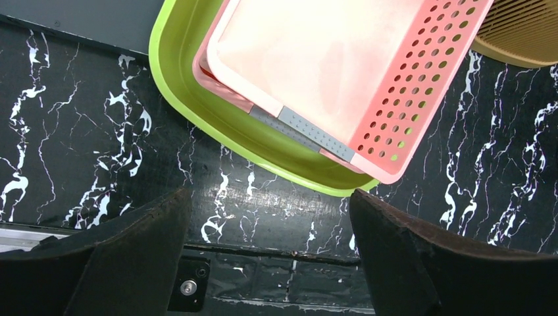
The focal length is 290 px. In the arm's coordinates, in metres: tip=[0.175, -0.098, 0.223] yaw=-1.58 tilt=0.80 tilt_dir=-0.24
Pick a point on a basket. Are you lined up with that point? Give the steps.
Basket: pixel (343, 65)
Going straight down, the gripper lands at: (232, 158)
Gap right in the picture ≈ 0.118 m
Gap up in the picture ≈ 0.106 m
Picture right, in the arm's axes = (cos(yaw), sin(yaw)) = (cos(-1.58), sin(-1.58)) = (-0.009, -1.000)
Picture up, in the arm's axes = (-sin(yaw), cos(yaw)) = (1.000, -0.009)
Move = gap right × picture right + gap up × picture up = 0.118 × (-0.009, -1.000) + 0.106 × (1.000, -0.009) = (0.105, -0.119) m
Goal = tip + move = (0.175, -0.098) + (0.105, -0.119) = (0.280, -0.217) m
Distance to move = √(0.105² + (-0.119)²) = 0.159 m
Lined up (within 0.02 m)? 0.159 ≥ 0.02, so no
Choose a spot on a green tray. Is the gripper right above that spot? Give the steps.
Green tray: pixel (331, 181)
Going straight down, the gripper lands at: (232, 158)
Gap right in the picture ≈ 0.105 m
Gap up in the picture ≈ -0.023 m
Picture right, in the arm's axes = (cos(yaw), sin(yaw)) = (cos(-1.58), sin(-1.58)) = (-0.009, -1.000)
Picture up, in the arm's axes = (-sin(yaw), cos(yaw)) = (1.000, -0.009)
Move = gap right × picture right + gap up × picture up = 0.105 × (-0.009, -1.000) + (-0.023) × (1.000, -0.009) = (-0.024, -0.105) m
Goal = tip + move = (0.175, -0.098) + (-0.024, -0.105) = (0.151, -0.203) m
Distance to move = √((-0.024)² + (-0.105)²) = 0.108 m
Lined up (within 0.02 m)? 0.108 ≥ 0.02, so no
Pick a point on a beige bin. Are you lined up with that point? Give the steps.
Beige bin: pixel (516, 39)
Going straight down, the gripper lands at: (232, 158)
Gap right in the picture ≈ 0.371 m
Gap up in the picture ≈ 0.156 m
Picture right, in the arm's axes = (cos(yaw), sin(yaw)) = (cos(-1.58), sin(-1.58)) = (-0.009, -1.000)
Picture up, in the arm's axes = (-sin(yaw), cos(yaw)) = (1.000, -0.009)
Move = gap right × picture right + gap up × picture up = 0.371 × (-0.009, -1.000) + 0.156 × (1.000, -0.009) = (0.153, -0.372) m
Goal = tip + move = (0.175, -0.098) + (0.153, -0.372) = (0.328, -0.470) m
Distance to move = √(0.153² + (-0.372)²) = 0.402 m
Lined up (within 0.02 m)? 0.402 ≥ 0.02, so no
